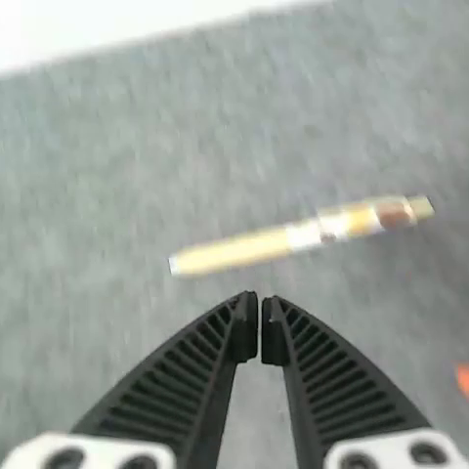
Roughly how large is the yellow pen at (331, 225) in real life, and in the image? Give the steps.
Actual size: about 15.5 cm
Edge pixels: (169, 266), (429, 201)
Apparent size = sqrt((429 - 169)^2 + (266 - 201)^2) = 268 px
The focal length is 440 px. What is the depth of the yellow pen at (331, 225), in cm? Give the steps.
Distance from the camera = focal length * actual size / apparent size = 440 * 15.5 / 268 = 25.4 cm
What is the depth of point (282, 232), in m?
0.26
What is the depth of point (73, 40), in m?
0.29
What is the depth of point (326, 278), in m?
0.24
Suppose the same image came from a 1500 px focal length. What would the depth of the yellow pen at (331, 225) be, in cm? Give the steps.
Distance from the camera = focal length * actual size / apparent size = 1500 * 15.5 / 268 = 86.8 cm
